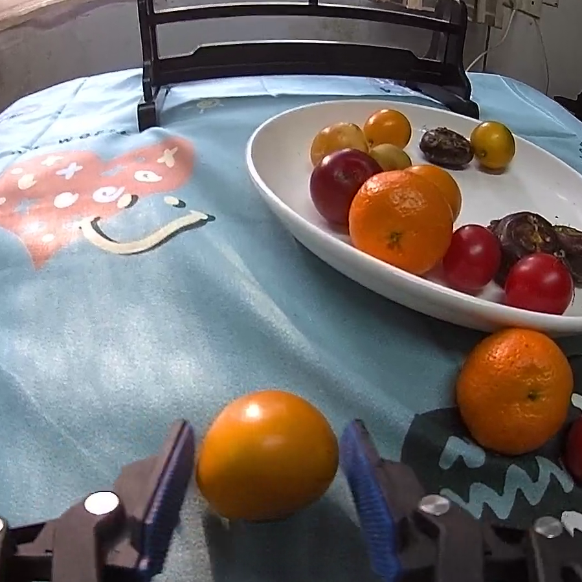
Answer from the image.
[INFO] grip width for the smooth orange tomato at pixel column 267, row 454 (inches): 1.6
[INFO] the light blue printed cloth at pixel column 7, row 336 or the smooth orange tomato at pixel column 267, row 454 farther away: light blue printed cloth
[INFO] the white oval plate at pixel column 287, row 156 ↔ the light blue printed cloth at pixel column 7, row 336 distance (inches): 7.6
